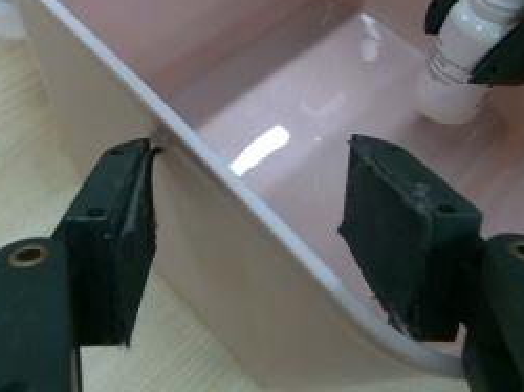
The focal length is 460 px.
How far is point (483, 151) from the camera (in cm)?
24.9
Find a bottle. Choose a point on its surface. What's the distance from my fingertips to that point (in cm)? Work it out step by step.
Where the fingertips would meet: pixel (254, 171), depth ≈ 11.4 cm
Bottle: pixel (485, 13), depth ≈ 17.5 cm
Forward = object depth − fingertip depth = 17.5 − 11.4 = 6.1 cm
Right of the fingertips ≈ 9.4 cm
Down from the fingertips ≈ -5.7 cm
Straight-line distance = √(forward² + right² + down²) = √(6.1² + 9.4² + (-5.7)²) = 12.6 cm
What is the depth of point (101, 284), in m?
0.070
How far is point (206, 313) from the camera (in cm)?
17.4
